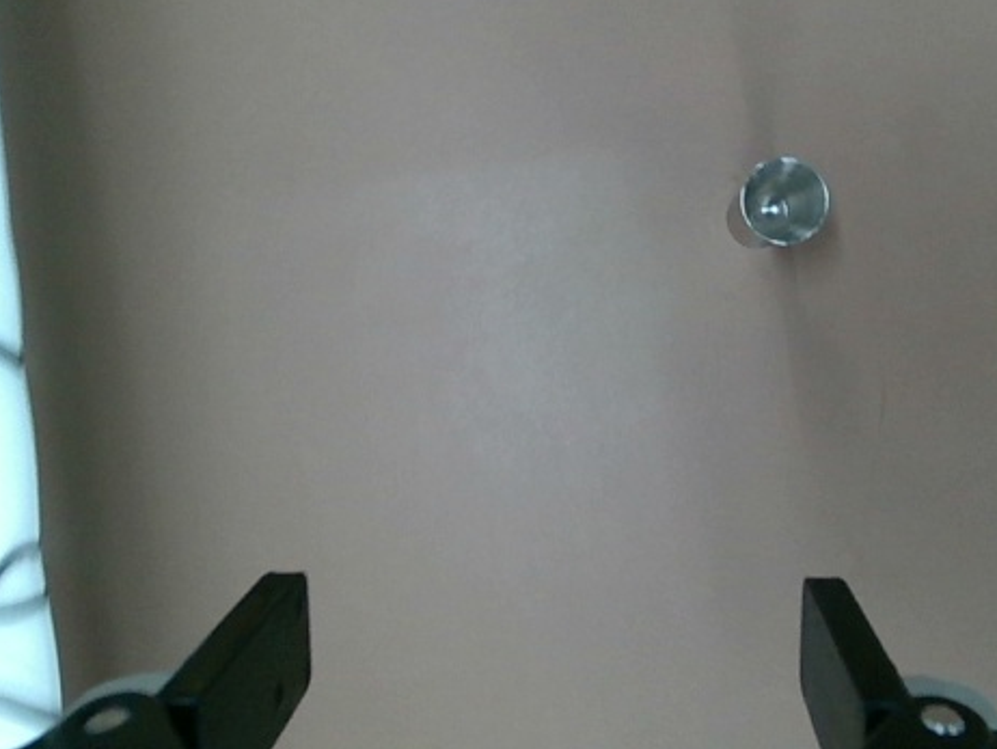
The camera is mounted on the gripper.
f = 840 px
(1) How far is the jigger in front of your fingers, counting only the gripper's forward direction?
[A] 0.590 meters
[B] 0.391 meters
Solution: B
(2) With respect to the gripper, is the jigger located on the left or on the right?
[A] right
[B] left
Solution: A
